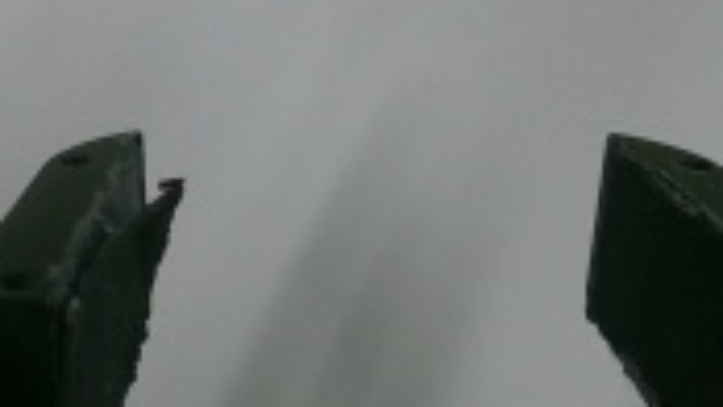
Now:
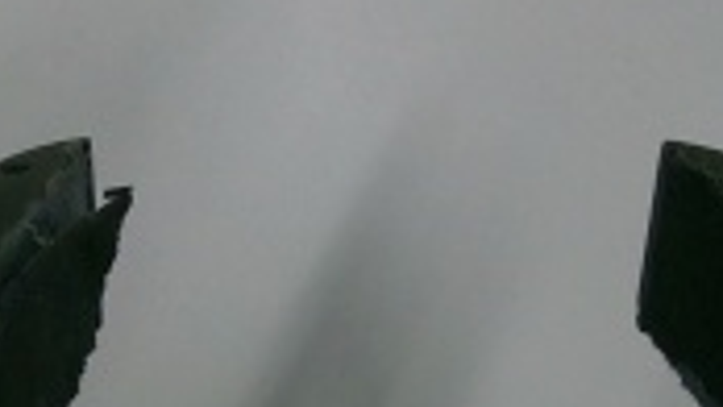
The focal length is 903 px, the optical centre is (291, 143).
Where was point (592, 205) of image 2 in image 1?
[569, 210]
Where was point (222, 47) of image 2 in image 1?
[192, 59]
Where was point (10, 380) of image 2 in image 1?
on the gripper
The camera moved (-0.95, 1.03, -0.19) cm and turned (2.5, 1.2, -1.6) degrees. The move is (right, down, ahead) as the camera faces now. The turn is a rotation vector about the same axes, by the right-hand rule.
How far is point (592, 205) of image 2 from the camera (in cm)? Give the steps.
In image 1: (569, 210)
Lens distortion: small
With the camera's turn undone = (569, 210) rotated by (-2.5, -1.2, 1.6) degrees = (547, 257)
Parallax in y = 257 − 205 = 52 px
Pixels from centre = 257 − 143 = 114 px
Depth = (focal length × move down − pixels from centre × move ahead) ÷ parallax = (903 × 1.03 − 114 × (-0.19)) ÷ 52 = (930.09 − (-21.66)) ÷ 52 = 951.75 ÷ 52 = 18.3 cm
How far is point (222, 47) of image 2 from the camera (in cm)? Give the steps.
In image 1: (192, 59)
Lens distortion: small
With the camera's turn undone = (192, 59) rotated by (-2.5, -1.2, 1.6) degrees = (175, 95)
Parallax in y = 95 − 47 = 48 px
Pixels from centre = 95 − 143 = -48 px
Depth = (focal length × move down − pixels from centre × move ahead) ÷ parallax = (903 × 1.03 − (-48) × (-0.19)) ÷ 48 = (930.09 − 9.12) ÷ 48 = 920.97 ÷ 48 = 19.2 cm
